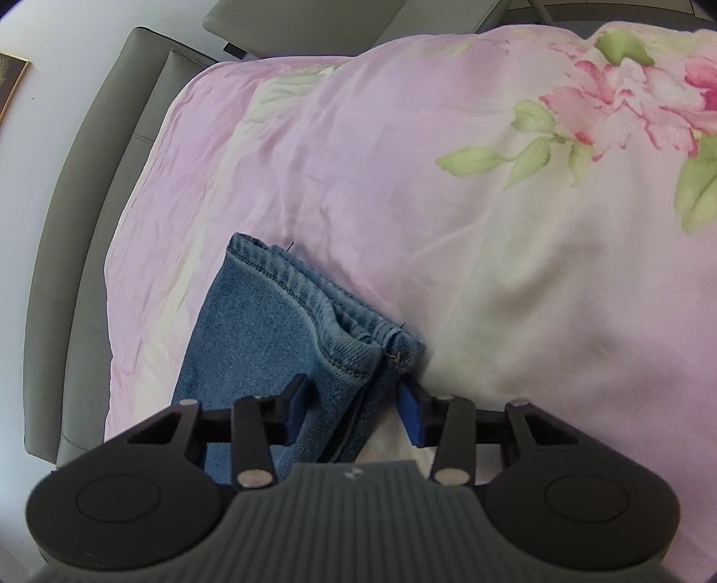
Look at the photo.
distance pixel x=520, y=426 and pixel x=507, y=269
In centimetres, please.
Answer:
around 5.5 cm
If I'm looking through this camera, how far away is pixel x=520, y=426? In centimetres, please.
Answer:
around 7.2 cm
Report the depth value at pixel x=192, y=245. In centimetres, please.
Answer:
around 43.5 cm
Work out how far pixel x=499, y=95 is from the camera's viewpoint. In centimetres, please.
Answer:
around 12.0 cm
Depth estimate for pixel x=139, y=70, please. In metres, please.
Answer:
around 0.706 m
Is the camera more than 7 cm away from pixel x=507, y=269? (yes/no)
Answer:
yes
